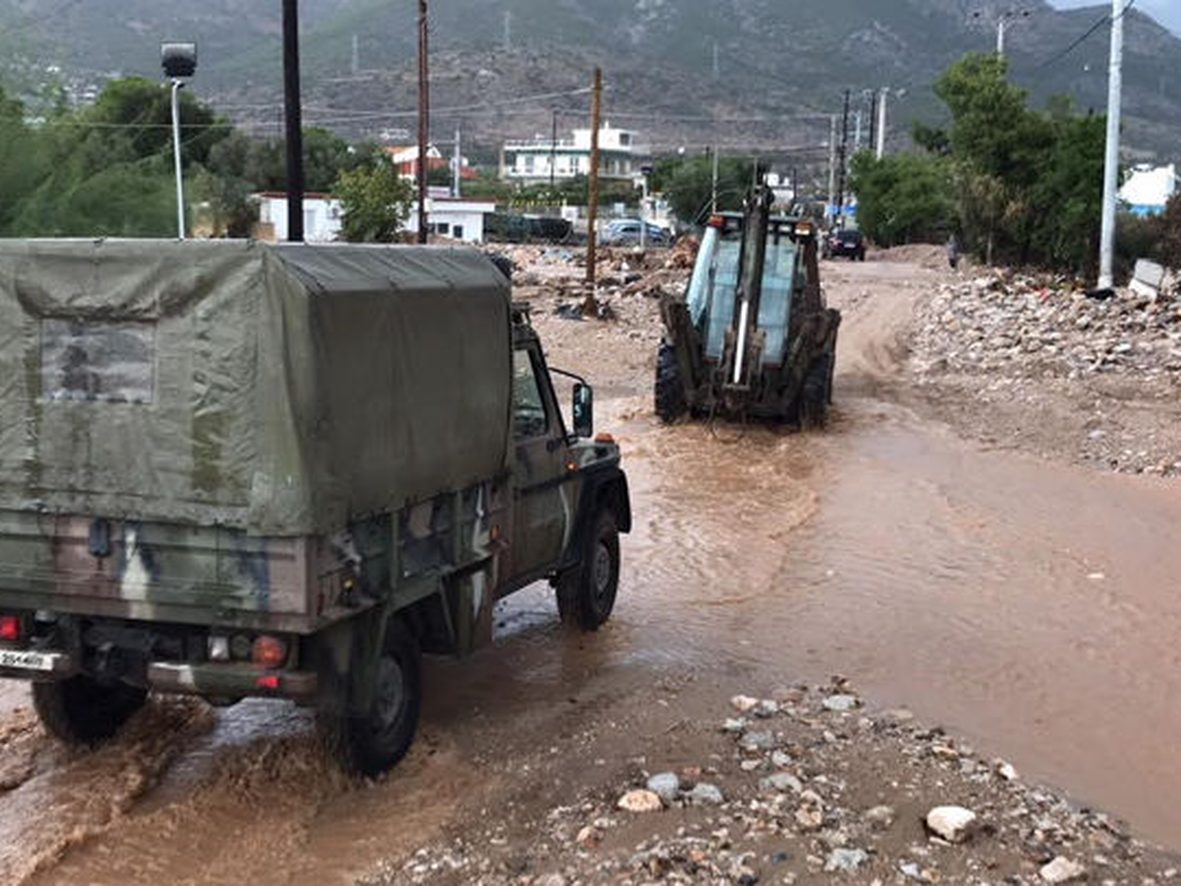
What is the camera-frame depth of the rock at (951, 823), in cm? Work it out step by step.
Opposite edges: (924, 822), (978, 822)
Physical size parallel to the image plane ~ 22.1 cm
Size in pixels = 978 - 924 = 54 px
Focal length ~ 1460 px
Depth = focal length * physical size / size in pixels = 1460 * 22.1 / 54 = 597.5 cm
